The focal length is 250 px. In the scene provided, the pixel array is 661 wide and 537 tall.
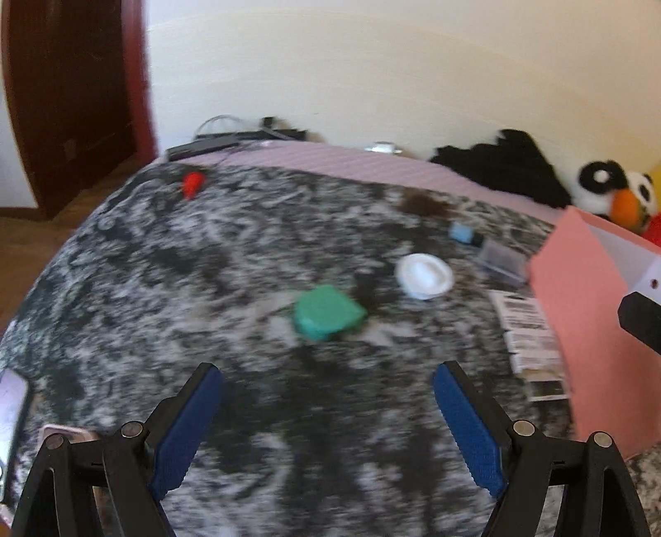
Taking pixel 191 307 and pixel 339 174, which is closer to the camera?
pixel 191 307

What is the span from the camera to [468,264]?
1.167 feet

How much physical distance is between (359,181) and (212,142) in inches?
13.56

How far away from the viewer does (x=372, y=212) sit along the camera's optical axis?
41.3 centimetres

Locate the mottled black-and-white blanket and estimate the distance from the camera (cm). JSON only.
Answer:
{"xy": [174, 298], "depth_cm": 30.1}

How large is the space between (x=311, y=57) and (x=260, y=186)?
38.9 cm

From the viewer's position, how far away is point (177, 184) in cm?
44.2

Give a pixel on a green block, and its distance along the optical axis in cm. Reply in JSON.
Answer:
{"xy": [329, 313], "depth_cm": 27.6}

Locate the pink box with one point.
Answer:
(578, 331)

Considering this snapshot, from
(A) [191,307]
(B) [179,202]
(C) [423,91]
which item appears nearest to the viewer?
(A) [191,307]

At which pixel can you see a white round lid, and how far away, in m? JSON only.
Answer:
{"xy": [424, 275], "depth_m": 0.311}

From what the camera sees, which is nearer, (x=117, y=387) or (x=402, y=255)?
(x=117, y=387)

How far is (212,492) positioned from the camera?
17.0 centimetres

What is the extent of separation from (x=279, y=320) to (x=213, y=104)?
66.6 cm

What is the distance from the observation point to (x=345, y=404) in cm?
23.2

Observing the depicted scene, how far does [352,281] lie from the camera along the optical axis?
1.065 feet

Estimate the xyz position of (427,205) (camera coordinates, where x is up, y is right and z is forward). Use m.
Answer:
(0.111, 0.162, 0.423)

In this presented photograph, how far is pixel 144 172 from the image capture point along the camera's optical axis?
18.72 inches

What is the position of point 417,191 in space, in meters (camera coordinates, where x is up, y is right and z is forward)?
(0.143, 0.155, 0.450)

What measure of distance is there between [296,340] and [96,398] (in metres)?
0.23

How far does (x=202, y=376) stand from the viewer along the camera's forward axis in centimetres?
9.7
